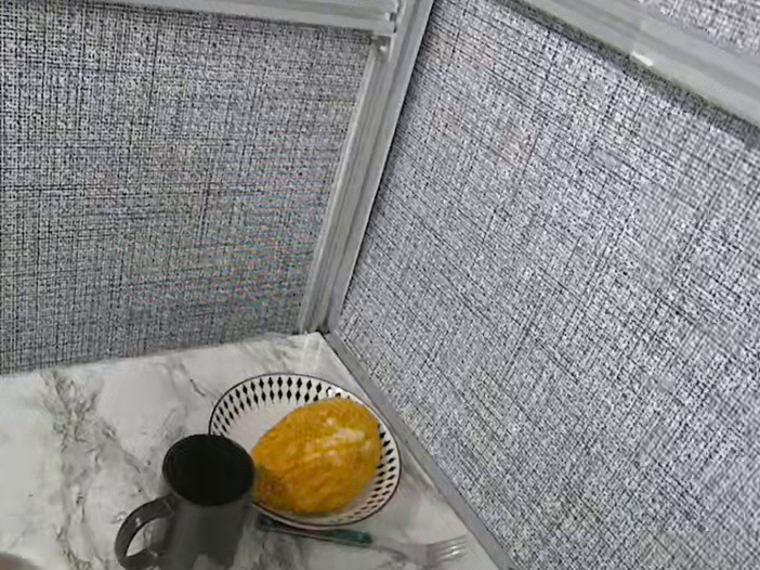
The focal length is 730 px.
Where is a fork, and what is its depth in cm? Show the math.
Pixel: (447, 549)
Edge pixels: (290, 537), (466, 553)
Apparent span = sqrt((466 - 290)**2 + (553 - 537)**2) = 177 px
True span ~ 18.6 cm
Depth = focal length * true span / apparent span = 730 * 18.6 / 177 = 76.7 cm
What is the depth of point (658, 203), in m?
0.624
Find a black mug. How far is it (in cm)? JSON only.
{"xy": [209, 468], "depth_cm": 65.2}
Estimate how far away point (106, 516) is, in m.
0.683
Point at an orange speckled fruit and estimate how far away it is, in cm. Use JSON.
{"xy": [317, 454], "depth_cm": 70.8}
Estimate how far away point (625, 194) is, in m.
0.651
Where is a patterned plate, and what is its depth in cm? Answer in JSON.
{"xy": [266, 396], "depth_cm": 83.2}
